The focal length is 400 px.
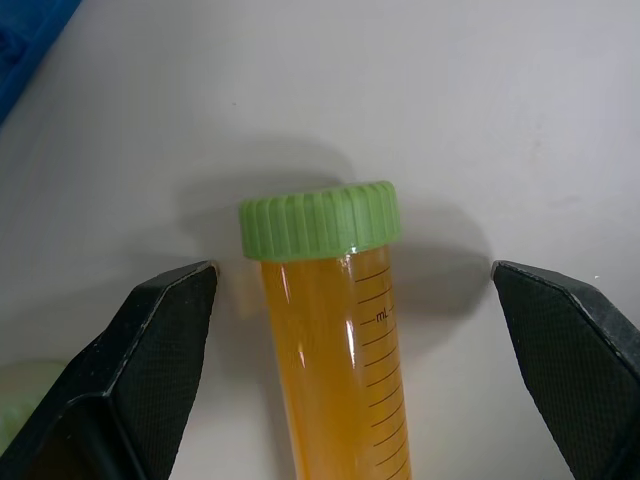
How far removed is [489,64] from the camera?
0.10m

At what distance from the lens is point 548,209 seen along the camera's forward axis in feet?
0.33

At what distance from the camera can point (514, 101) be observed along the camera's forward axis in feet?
0.32

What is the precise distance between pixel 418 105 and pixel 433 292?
0.155 feet

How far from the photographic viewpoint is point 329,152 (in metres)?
0.10

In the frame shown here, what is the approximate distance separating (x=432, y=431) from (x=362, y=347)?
42mm

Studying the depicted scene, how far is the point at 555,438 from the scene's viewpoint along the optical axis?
0.07 meters

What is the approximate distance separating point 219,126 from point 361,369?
0.07m

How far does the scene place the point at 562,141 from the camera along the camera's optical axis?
9.8 centimetres

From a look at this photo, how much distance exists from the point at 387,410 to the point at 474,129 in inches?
2.78

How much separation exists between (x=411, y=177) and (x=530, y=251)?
3.6cm

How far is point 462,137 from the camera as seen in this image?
9.8 cm

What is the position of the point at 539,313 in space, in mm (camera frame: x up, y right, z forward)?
(-15, 43, 79)

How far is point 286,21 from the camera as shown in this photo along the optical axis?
0.309ft

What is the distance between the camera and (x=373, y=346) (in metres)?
0.09

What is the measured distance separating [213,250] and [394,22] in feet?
0.23

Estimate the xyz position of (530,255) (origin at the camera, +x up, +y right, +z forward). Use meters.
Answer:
(-0.004, 0.053, 0.102)

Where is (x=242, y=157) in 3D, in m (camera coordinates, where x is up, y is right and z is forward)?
(0.021, -0.020, 0.098)
